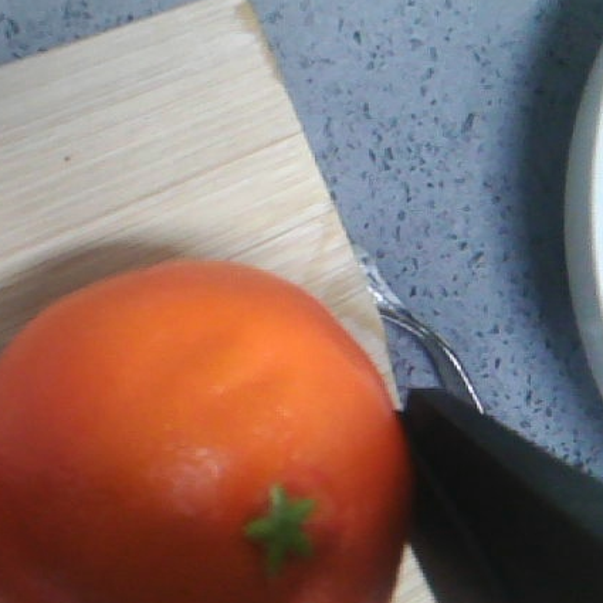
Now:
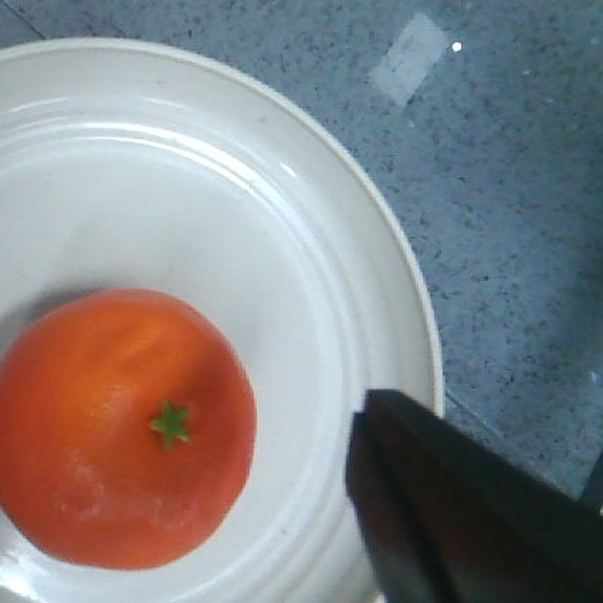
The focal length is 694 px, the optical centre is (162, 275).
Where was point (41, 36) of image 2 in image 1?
out of view
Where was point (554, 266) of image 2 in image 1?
out of view
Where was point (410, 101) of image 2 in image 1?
out of view
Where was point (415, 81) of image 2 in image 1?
out of view
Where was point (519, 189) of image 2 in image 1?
out of view
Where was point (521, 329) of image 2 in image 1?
out of view
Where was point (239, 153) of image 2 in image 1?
out of view
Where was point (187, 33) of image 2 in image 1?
out of view
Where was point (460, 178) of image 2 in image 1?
out of view
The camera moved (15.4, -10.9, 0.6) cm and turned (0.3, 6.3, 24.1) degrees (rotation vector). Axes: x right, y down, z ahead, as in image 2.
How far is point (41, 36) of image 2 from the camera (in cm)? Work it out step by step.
Same point in image 1: out of view, so can't triangulate
Estimated depth ≈ 23.3 cm
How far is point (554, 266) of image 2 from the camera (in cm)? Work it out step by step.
Same point in image 1: out of view, so can't triangulate
Estimated depth ≈ 27.8 cm
